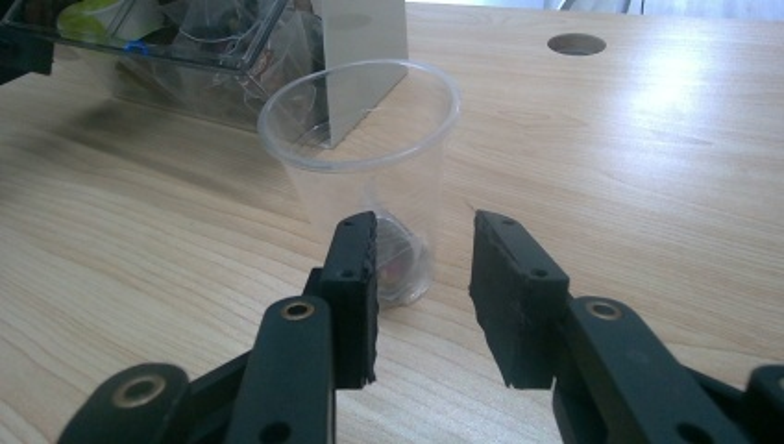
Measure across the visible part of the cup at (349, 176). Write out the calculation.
True size ≈ 5.3 cm
Edge pixels: (285, 166), (438, 190)
Size in pixels = √((438 - 285)² + (190 - 166)²) = 155 px
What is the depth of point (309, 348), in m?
0.06
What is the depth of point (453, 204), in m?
0.23
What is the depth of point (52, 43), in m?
0.28
